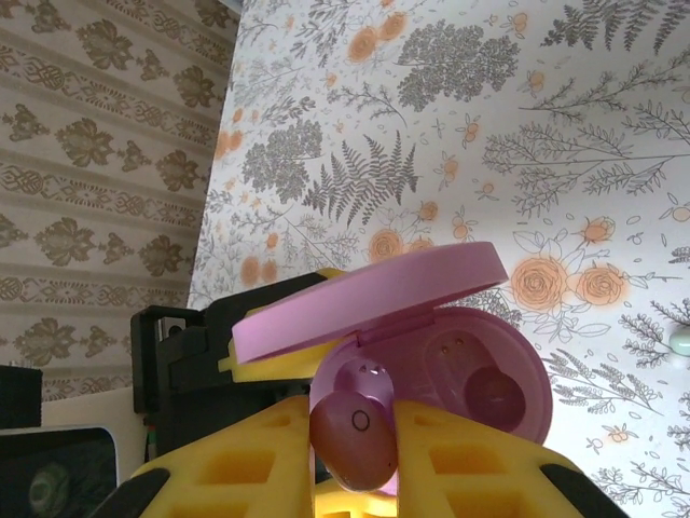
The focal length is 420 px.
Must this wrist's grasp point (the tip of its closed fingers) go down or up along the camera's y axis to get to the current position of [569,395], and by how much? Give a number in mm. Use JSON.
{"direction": "down", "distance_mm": 60}

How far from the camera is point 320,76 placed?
1.681ft

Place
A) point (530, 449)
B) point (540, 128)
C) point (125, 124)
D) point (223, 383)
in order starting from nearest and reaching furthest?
1. point (530, 449)
2. point (223, 383)
3. point (540, 128)
4. point (125, 124)

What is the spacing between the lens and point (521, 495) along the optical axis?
57mm

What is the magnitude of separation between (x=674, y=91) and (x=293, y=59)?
427 mm

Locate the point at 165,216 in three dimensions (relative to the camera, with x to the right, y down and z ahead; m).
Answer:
(-0.298, -0.069, 0.684)

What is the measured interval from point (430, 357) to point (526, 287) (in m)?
0.251

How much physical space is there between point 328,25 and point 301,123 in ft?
0.407

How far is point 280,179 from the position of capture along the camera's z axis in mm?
537

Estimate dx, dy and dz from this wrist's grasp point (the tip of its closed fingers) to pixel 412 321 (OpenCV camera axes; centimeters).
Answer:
(1.4, -2.1, 0.9)

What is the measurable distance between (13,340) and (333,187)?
474mm

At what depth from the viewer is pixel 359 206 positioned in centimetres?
44.3

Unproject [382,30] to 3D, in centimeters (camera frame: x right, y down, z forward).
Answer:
(3.7, -24.8, 45.6)

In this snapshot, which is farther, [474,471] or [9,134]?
[9,134]

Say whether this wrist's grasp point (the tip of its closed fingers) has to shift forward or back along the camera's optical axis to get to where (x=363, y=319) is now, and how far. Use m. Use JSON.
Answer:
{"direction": "back", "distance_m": 0.024}

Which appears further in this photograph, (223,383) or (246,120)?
(246,120)

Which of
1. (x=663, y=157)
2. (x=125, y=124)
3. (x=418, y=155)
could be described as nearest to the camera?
(x=663, y=157)

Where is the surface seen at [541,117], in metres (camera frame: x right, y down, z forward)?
(0.153, -0.112, 0.331)

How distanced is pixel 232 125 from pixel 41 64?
9.73 inches

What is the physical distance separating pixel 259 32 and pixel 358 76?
24.2 centimetres

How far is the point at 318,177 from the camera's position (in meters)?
0.491

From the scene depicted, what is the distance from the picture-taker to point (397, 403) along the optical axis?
8.8cm

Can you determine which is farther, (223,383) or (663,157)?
(663,157)

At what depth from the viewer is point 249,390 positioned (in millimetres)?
146

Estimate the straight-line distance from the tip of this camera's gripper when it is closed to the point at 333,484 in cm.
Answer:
2.5

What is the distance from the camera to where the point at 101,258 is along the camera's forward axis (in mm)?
620

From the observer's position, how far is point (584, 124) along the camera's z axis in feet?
1.015
